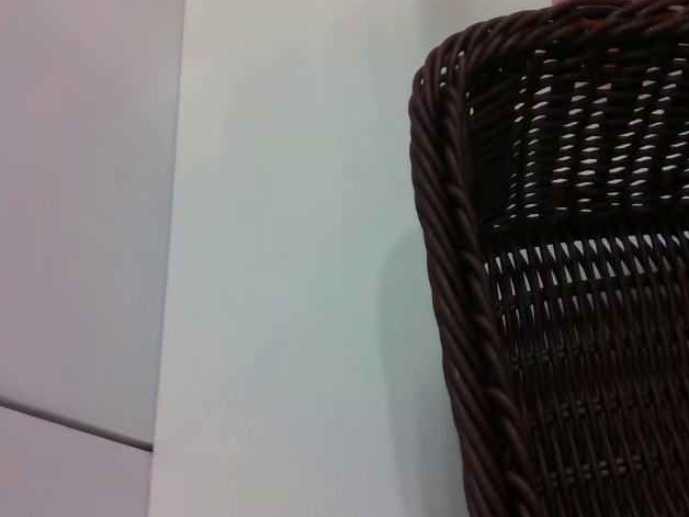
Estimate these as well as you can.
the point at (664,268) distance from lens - 0.394 m.
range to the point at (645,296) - 0.390 m.
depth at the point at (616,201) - 0.401 m.
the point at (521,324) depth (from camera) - 0.391 m.
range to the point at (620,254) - 0.402 m.
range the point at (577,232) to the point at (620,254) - 0.027 m.
